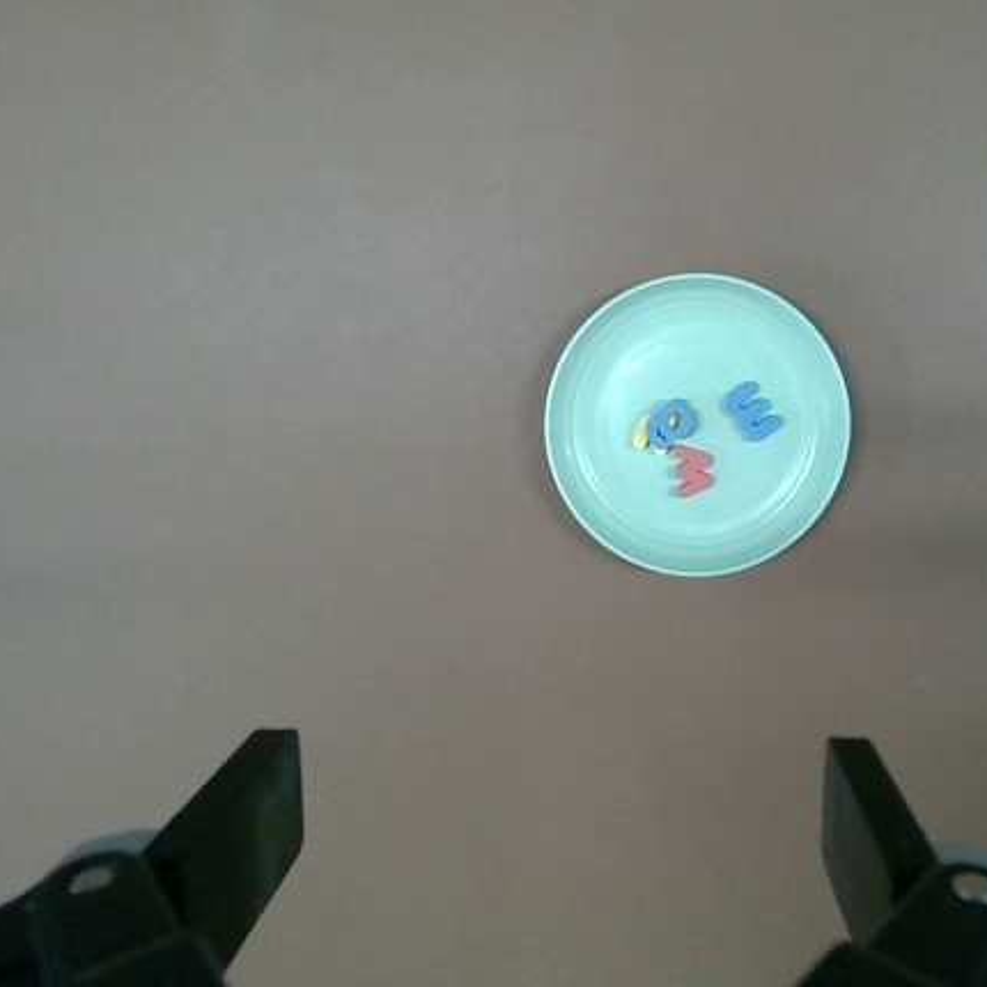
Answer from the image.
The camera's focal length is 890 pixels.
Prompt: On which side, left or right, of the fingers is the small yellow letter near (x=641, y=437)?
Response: Right.

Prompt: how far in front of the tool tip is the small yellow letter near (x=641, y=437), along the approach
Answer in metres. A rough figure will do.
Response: About 0.44 m.

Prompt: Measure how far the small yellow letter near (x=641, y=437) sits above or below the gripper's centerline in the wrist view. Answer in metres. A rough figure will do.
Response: Up by 0.03 m.

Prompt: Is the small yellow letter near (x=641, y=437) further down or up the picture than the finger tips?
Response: Up.

